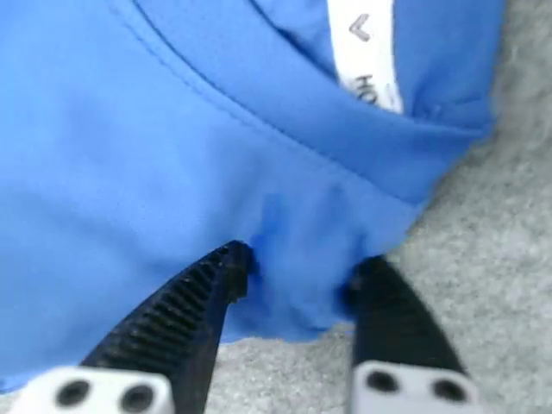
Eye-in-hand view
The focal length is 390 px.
[INFO] the spot at pixel (250, 368) farther than the spot at pixel (450, 246) by: 3 cm.
[INFO] dist the spot at pixel (250, 368) to the spot at pixel (486, 35): 13 cm.
[INFO] lens-to-spot at pixel (414, 66) distance: 10 cm.
[INFO] foreground pick, the spot at pixel (366, 243) vs the spot at pixel (486, 35): The spot at pixel (486, 35).
[INFO] the spot at pixel (403, 52) observed depth: 9 cm.
[INFO] lens-to-spot at pixel (541, 132) distance: 10 cm.
